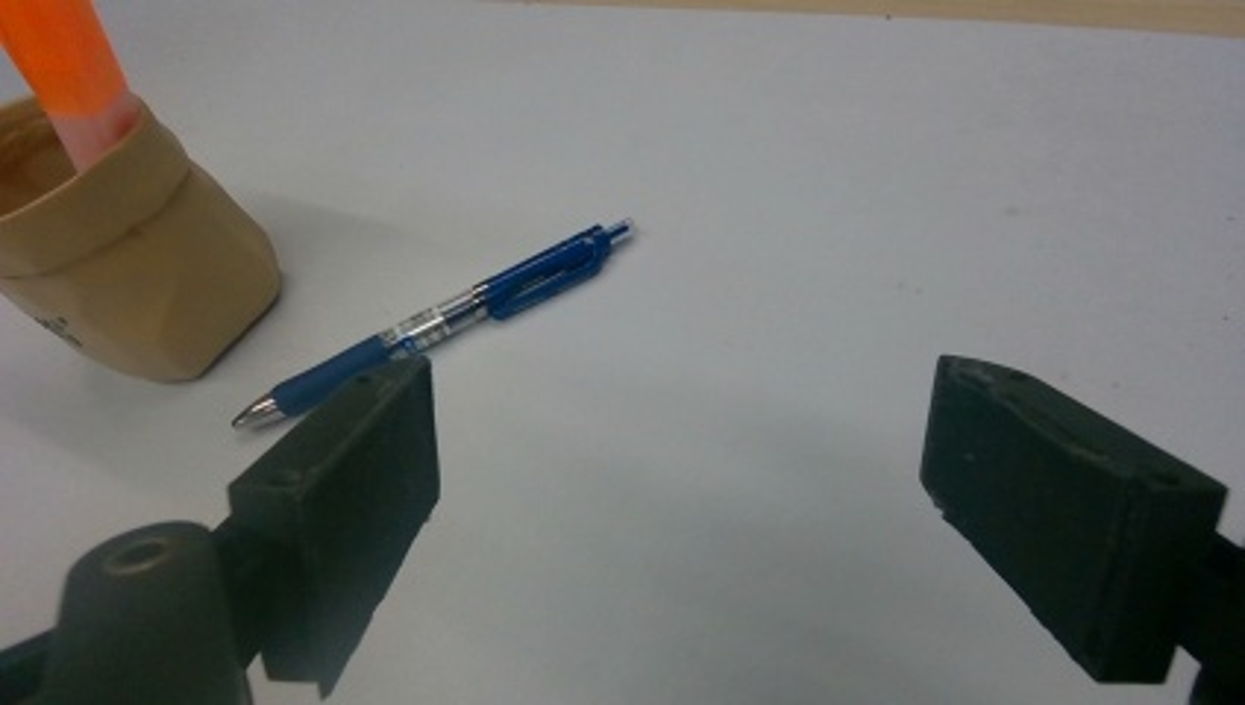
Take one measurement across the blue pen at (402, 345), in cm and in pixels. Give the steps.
Real size ≈ 14.7 cm
Edge pixels: (238, 428), (632, 231)
Size in the image = √((632 − 238)² + (428 − 231)²) = 441 px
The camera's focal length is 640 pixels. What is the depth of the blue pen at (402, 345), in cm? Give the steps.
Depth = focal length × real size / size in the image = 640 × 14.7 / 441 = 21.3 cm
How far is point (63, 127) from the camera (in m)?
0.174
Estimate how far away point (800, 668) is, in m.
0.144
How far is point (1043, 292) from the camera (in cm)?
19.3
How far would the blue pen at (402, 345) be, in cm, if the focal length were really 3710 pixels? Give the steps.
Depth = focal length × real size / size in the image = 3710 × 14.7 / 441 = 123.7 cm
